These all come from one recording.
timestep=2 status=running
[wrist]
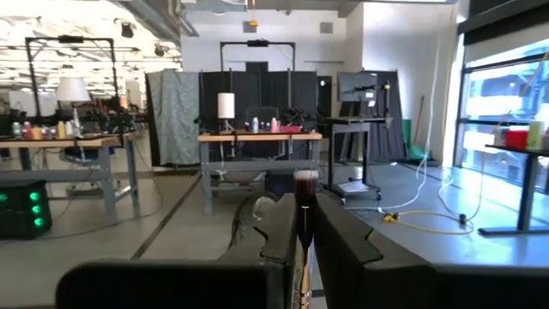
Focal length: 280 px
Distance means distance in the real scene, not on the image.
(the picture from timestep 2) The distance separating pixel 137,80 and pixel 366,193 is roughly 4.19 m.
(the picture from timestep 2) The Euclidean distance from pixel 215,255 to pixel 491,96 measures 4.33 m.
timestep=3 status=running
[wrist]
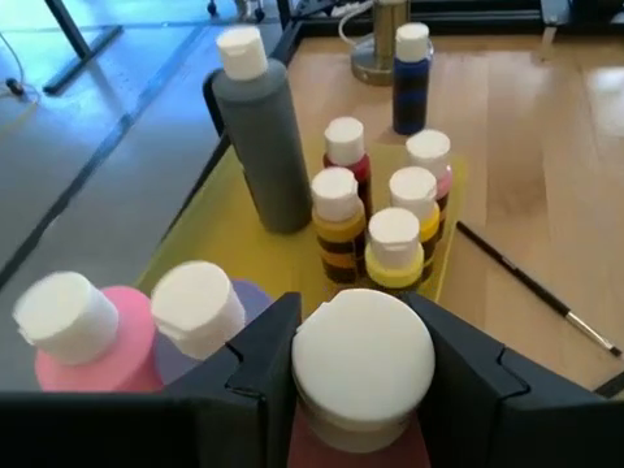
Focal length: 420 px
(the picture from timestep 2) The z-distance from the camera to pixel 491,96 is 3.96 m.
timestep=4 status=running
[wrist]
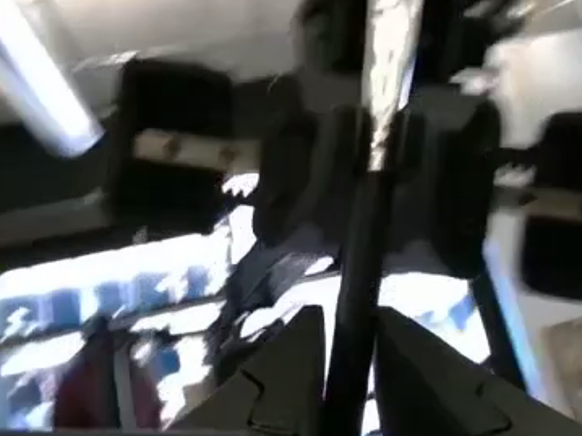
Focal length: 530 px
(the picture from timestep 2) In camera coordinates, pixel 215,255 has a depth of 2.08 m.
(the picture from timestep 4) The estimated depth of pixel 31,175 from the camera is 3.16 m.
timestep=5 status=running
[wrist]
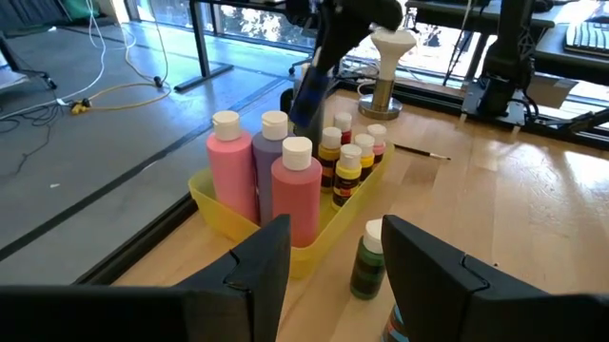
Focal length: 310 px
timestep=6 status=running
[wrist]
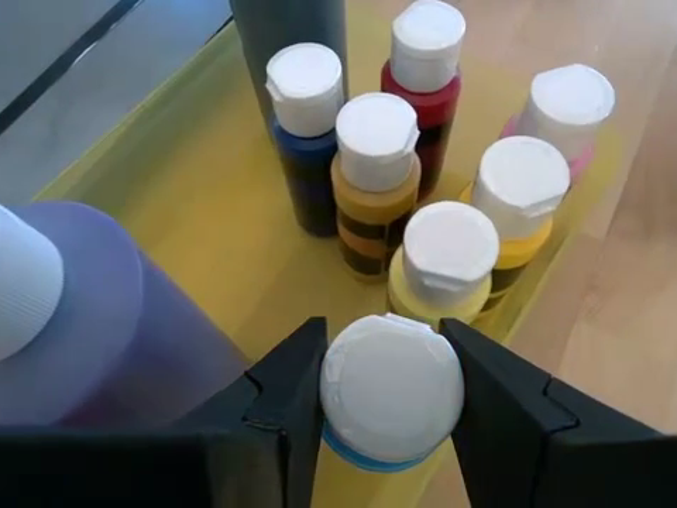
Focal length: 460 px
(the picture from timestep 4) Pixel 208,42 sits 2.87 m from the camera.
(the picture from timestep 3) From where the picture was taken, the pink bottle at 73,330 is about 0.14 m away.
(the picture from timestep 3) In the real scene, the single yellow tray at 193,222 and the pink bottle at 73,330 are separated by 0.19 m, point to point.
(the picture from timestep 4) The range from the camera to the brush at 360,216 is 0.10 m.
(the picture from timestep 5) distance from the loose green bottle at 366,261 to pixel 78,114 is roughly 2.72 m
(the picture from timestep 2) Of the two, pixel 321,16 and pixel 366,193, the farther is pixel 321,16.
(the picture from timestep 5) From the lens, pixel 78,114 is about 2.29 m away.
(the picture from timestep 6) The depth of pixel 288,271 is 0.24 m.
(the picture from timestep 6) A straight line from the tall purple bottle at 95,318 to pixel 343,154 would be 0.10 m long.
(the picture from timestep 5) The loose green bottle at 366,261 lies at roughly 0.30 m from the camera.
